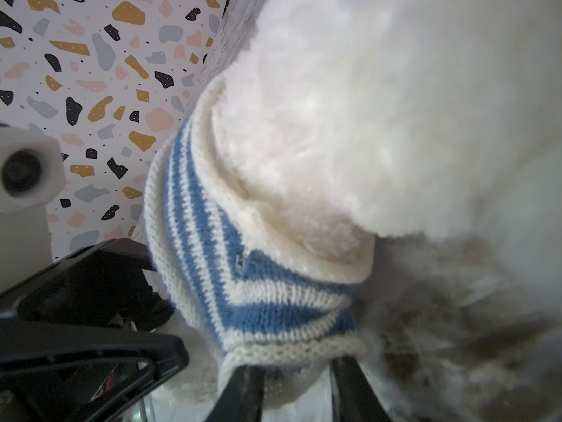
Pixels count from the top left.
Q1. Which is nearer in depth, the spot at pixel column 256, row 324 or the spot at pixel column 196, row 83?
A1. spot at pixel column 256, row 324

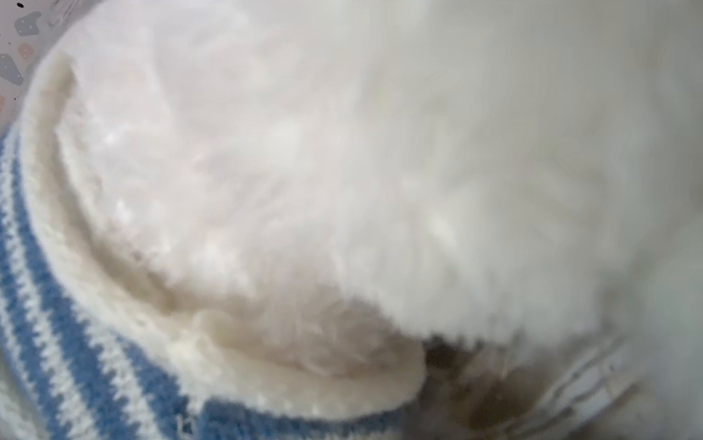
Q2. Which is nearer in depth, the spot at pixel column 447, row 388 or the spot at pixel column 73, row 164?
A2. spot at pixel column 73, row 164

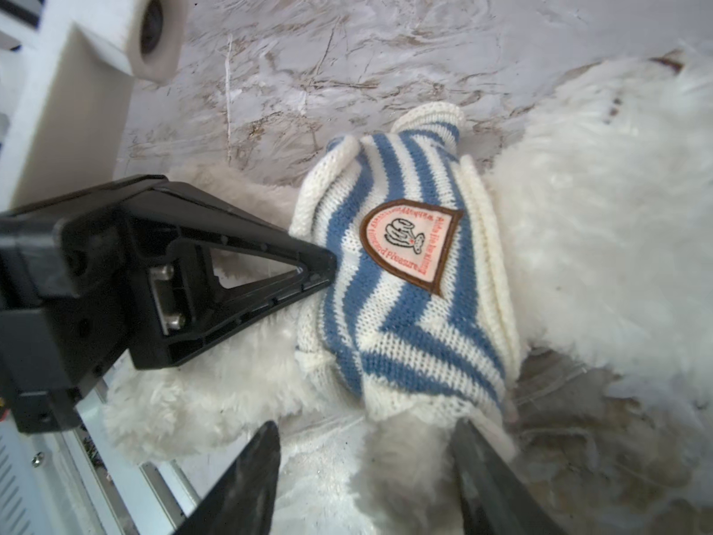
Q3. Which is nearer in depth, the spot at pixel column 45, row 430 or the spot at pixel column 512, row 485?
A3. spot at pixel column 512, row 485

